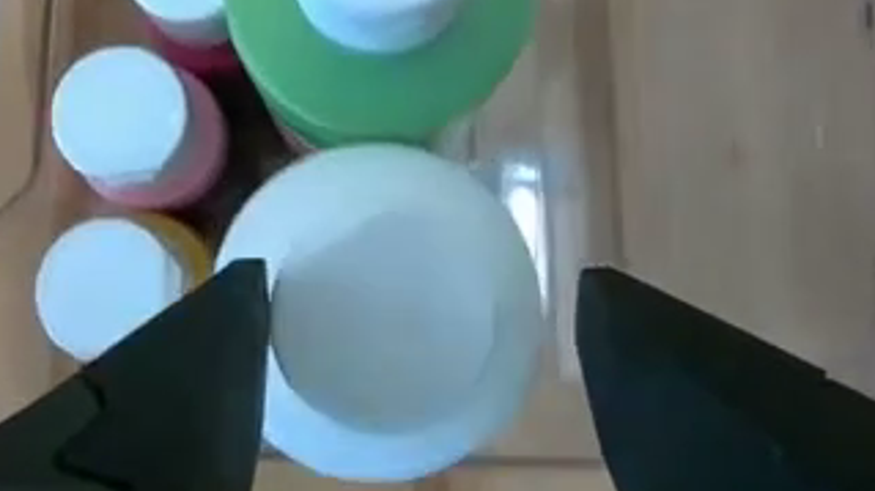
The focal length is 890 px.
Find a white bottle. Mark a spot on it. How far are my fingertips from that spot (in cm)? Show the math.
Where the fingertips would meet: at (427, 300), depth ≈ 11.0 cm
White bottle: at (393, 327), depth ≈ 11.1 cm
Forward = object depth − fingertip depth = 11.1 − 11.0 = 0.1 cm
Right of the fingertips ≈ -0.4 cm
Down from the fingertips ≈ 0.4 cm
Total distance = √(forward² + right² + down²) = √(0.1² + (-0.4)² + 0.4²) = 0.6 cm
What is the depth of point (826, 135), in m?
0.276
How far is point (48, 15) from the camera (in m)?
0.284
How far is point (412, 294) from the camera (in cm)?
11.1
